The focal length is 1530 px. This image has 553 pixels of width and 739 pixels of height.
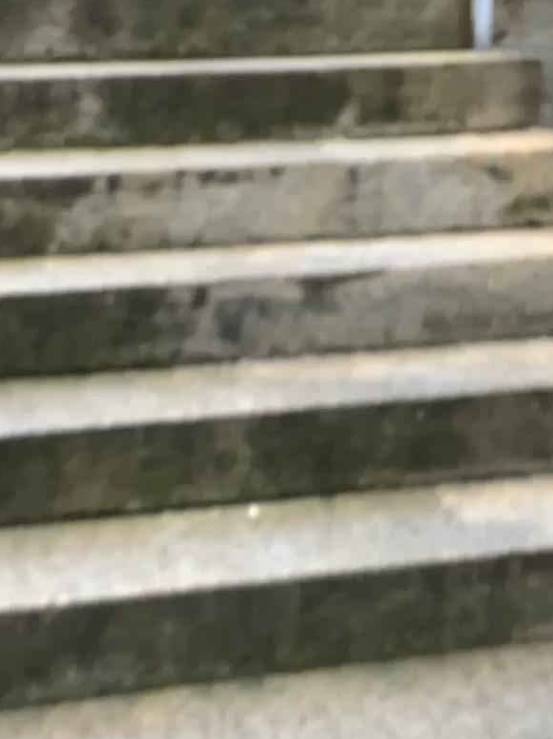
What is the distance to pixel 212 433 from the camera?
2.72 metres

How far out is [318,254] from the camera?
314 cm

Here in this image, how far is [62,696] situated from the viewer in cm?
223

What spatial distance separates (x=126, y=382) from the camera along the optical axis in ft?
9.10

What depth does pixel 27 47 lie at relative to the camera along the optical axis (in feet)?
11.6

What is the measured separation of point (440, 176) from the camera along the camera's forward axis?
3394mm

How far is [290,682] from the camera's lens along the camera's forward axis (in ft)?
7.47

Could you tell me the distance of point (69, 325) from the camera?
2.86m

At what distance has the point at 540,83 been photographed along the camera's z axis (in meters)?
3.70
